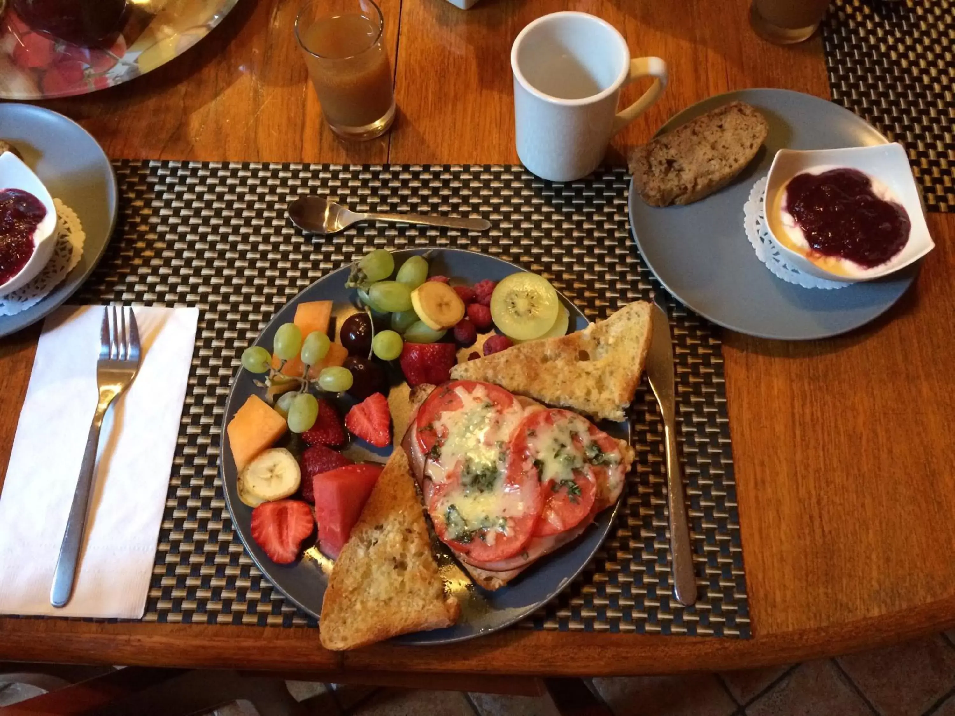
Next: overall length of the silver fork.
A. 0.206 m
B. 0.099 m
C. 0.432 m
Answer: A.
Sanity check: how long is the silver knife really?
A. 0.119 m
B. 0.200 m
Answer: B.
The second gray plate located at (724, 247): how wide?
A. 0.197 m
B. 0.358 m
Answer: A.
